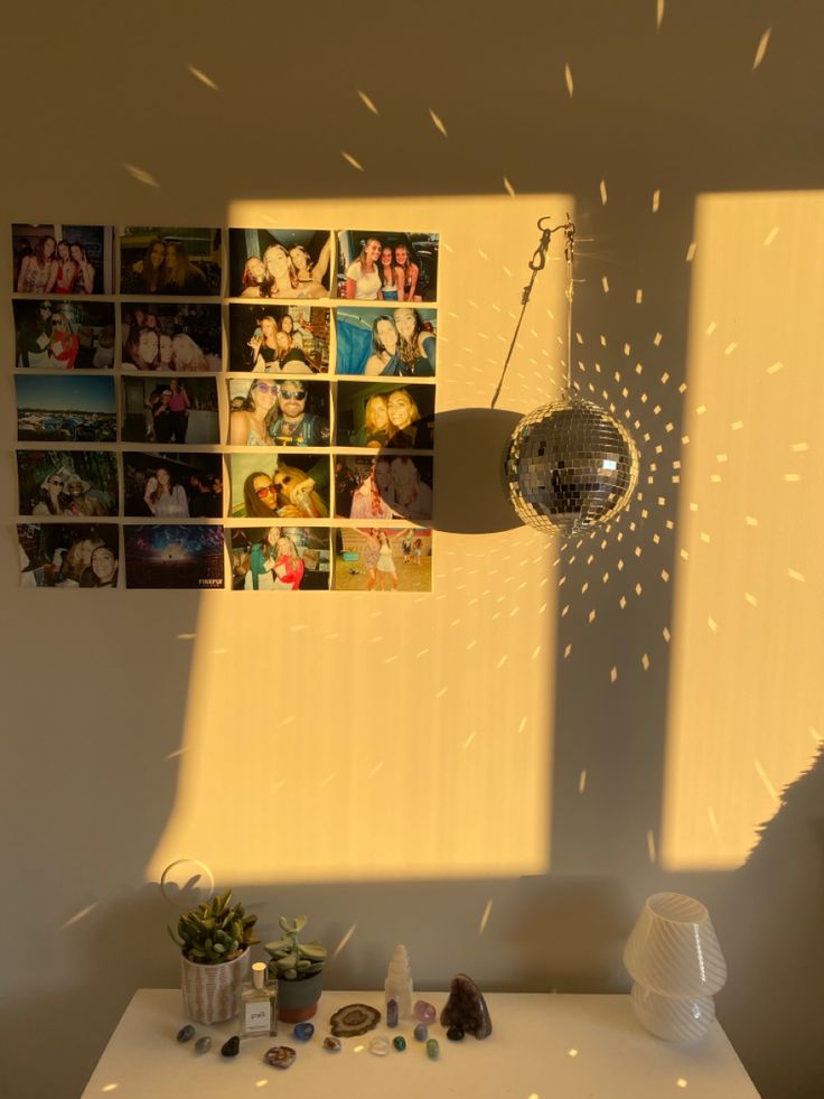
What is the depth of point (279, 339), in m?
1.466
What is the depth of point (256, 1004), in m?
1.353
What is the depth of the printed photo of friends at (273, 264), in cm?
145.5
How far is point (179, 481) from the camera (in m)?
1.479
